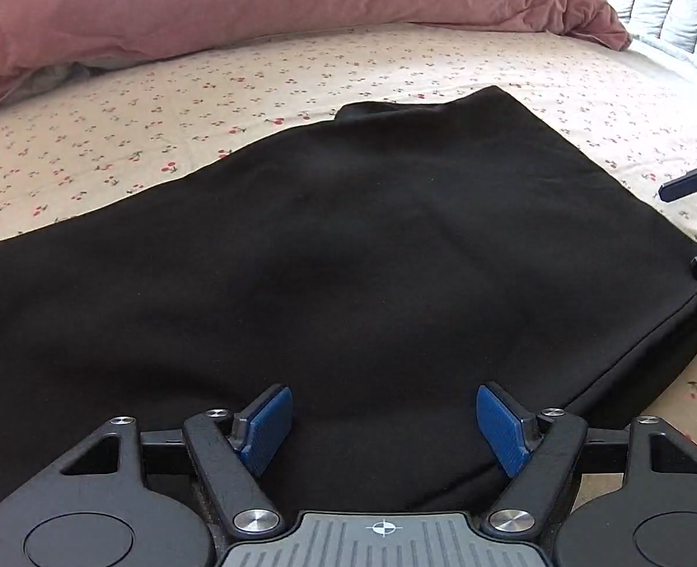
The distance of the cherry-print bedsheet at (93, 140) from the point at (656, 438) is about 45.4 centimeters.
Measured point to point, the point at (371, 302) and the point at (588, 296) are 11.2 centimeters apart.
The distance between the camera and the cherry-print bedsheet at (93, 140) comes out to 35.2 centimeters.
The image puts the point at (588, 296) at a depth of 19.7 centimeters.
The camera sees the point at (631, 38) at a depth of 87.2 centimeters.
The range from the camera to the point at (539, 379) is 15.6 centimeters.
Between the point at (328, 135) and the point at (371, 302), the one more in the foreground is the point at (371, 302).
